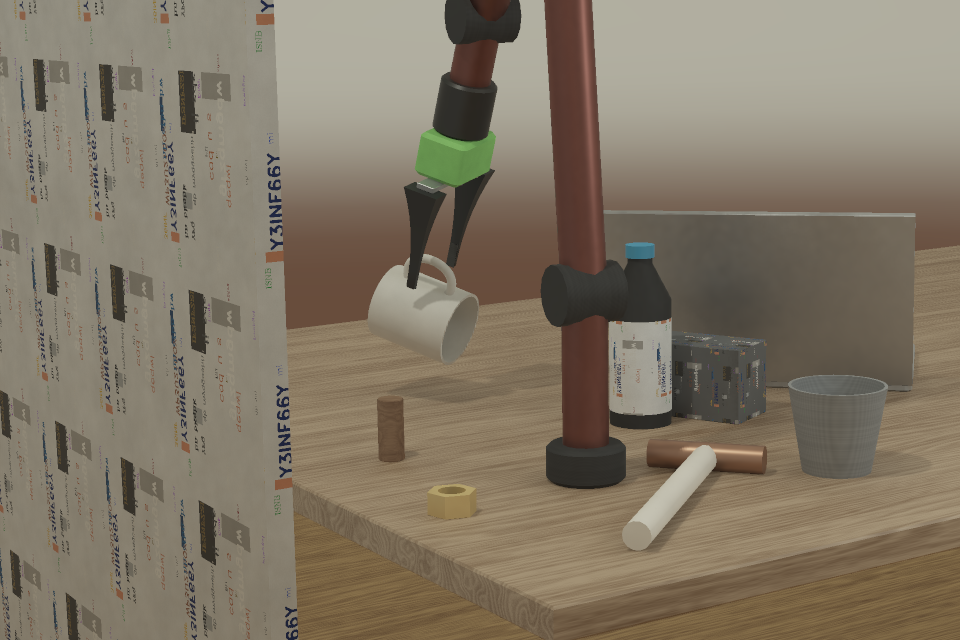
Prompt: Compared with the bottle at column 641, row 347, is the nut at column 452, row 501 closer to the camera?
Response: Yes

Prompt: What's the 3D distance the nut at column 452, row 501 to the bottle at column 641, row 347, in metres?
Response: 0.37 metres

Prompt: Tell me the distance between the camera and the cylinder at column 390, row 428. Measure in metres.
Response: 1.83 metres

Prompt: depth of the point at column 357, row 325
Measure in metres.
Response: 2.56 metres

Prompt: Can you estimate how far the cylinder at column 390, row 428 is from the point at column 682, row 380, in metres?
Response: 0.34 metres

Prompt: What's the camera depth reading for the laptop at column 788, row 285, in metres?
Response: 2.06 metres

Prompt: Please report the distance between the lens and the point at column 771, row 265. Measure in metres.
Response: 2.06 metres

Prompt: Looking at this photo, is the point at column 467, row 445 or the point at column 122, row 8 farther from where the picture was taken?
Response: The point at column 467, row 445

